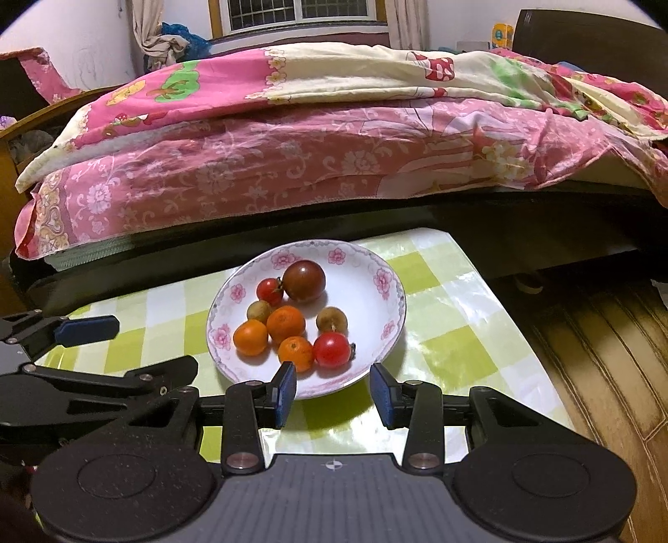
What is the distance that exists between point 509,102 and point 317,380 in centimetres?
48.0

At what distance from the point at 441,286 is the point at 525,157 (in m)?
0.227

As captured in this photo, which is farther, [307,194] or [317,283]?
[307,194]

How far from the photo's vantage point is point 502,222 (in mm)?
395

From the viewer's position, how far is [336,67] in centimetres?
31.8

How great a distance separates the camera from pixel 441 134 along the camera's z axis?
0.315m

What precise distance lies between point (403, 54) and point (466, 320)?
0.409 m

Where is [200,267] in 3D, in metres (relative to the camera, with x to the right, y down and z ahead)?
(-0.171, -0.034, 0.363)

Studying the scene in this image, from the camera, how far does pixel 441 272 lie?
0.327 metres

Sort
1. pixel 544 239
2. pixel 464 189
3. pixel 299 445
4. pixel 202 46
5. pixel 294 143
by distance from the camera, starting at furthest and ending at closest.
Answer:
1. pixel 202 46
2. pixel 544 239
3. pixel 464 189
4. pixel 294 143
5. pixel 299 445

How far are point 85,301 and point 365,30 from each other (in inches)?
110.87

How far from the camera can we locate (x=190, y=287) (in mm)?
349

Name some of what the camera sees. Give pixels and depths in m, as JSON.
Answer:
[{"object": "white flowered plate", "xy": [368, 276], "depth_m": 0.311}, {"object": "dark brown tomato", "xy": [304, 281], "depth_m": 0.292}, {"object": "table", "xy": [451, 334], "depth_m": 0.274}]

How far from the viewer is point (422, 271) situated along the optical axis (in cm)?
33.3

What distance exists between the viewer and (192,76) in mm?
326

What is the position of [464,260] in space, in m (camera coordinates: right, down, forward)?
(0.148, -0.039, 0.332)

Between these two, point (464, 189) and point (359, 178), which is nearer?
point (359, 178)

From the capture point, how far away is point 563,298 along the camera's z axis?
25.80 inches
